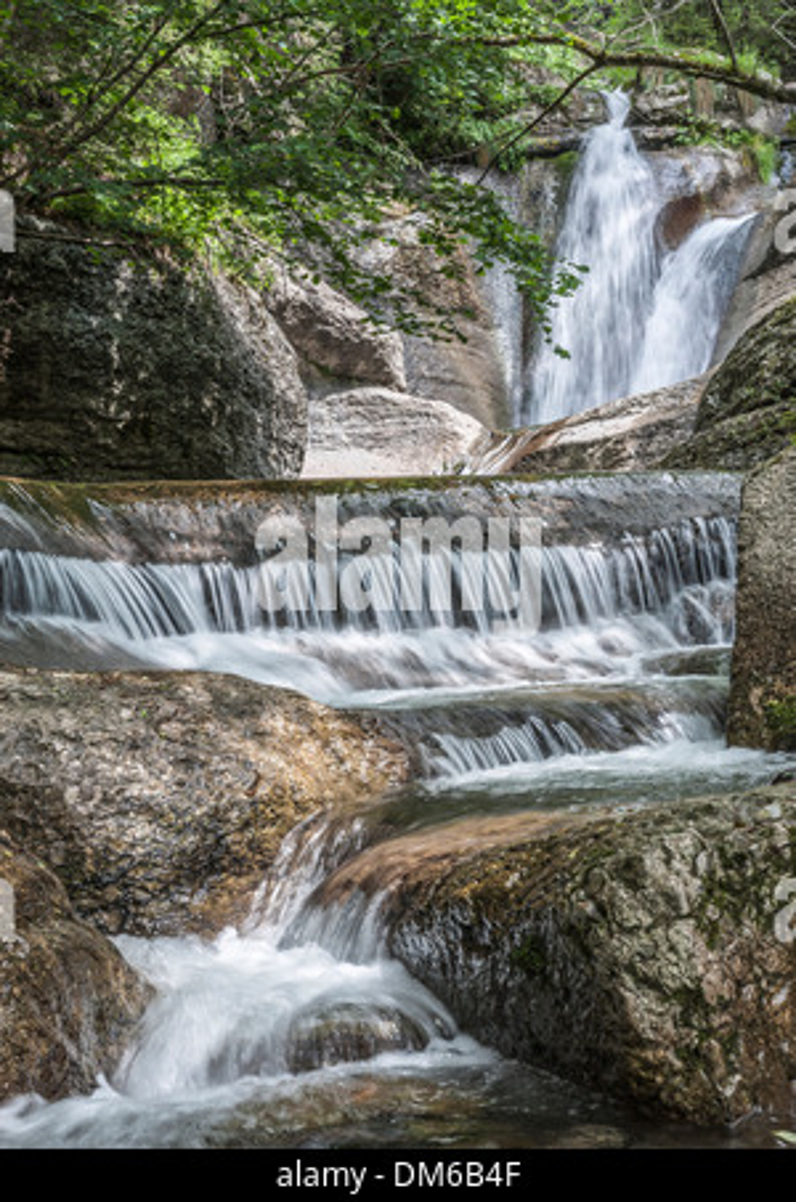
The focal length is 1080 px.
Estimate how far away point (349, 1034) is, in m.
2.861
